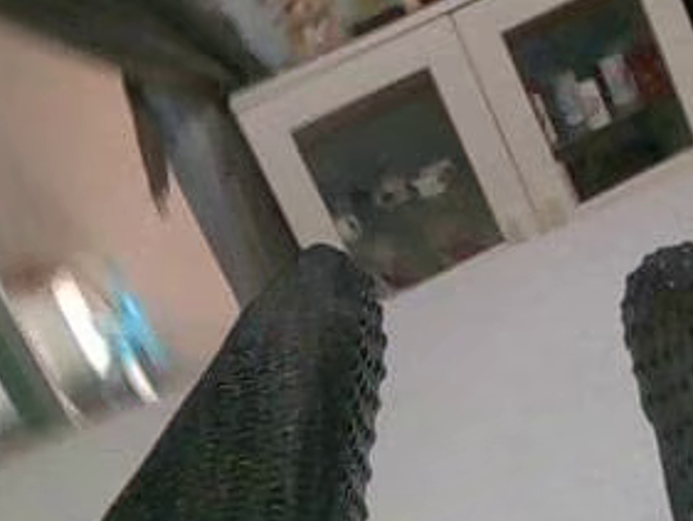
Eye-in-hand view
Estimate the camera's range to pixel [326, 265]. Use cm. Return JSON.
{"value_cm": 9.2}
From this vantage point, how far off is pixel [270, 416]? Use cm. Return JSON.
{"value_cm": 7.0}
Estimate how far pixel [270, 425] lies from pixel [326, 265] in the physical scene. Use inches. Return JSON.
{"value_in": 1.0}
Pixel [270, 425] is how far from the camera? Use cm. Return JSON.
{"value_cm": 7.0}
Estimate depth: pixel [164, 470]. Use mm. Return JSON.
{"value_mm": 69}
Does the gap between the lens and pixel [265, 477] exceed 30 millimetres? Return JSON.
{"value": true}
